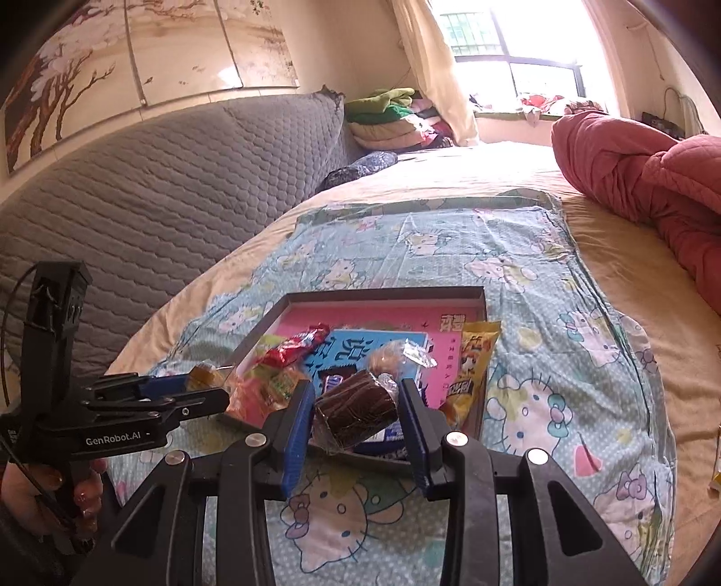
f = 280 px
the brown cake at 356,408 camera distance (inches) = 4.0
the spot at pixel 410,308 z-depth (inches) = 14.3
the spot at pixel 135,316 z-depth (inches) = 21.4
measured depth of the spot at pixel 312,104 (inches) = 49.0
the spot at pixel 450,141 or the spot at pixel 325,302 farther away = spot at pixel 450,141
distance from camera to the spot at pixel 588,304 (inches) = 10.6
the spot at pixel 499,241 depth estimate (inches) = 17.3
